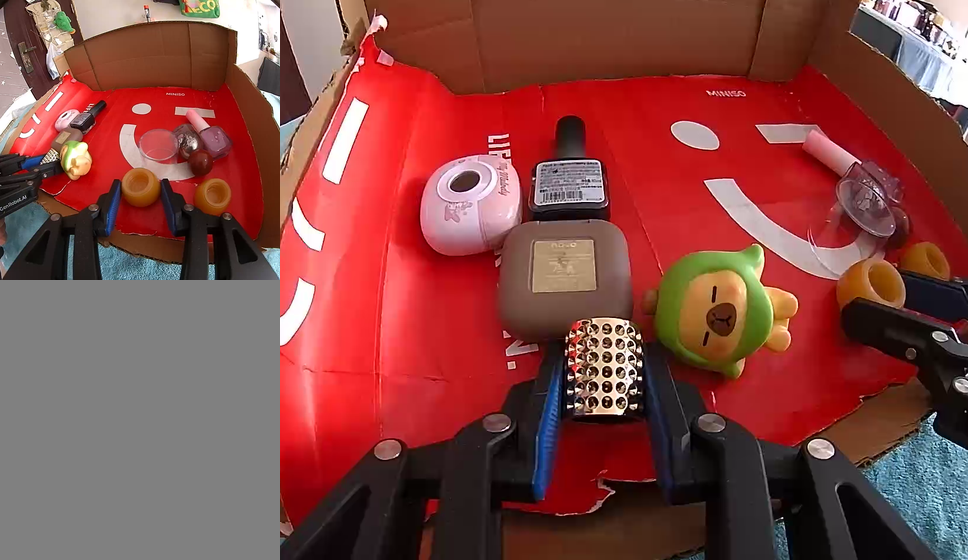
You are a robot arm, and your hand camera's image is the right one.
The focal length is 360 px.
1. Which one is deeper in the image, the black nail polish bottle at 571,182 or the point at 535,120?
The point at 535,120.
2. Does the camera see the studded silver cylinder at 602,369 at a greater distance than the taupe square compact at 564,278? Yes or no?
No.
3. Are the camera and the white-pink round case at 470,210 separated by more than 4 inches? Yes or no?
Yes.
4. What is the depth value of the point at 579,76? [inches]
Approx. 9.2 inches.
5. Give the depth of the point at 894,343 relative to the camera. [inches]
Approx. 4.4 inches.
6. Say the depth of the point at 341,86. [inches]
Approx. 4.7 inches.
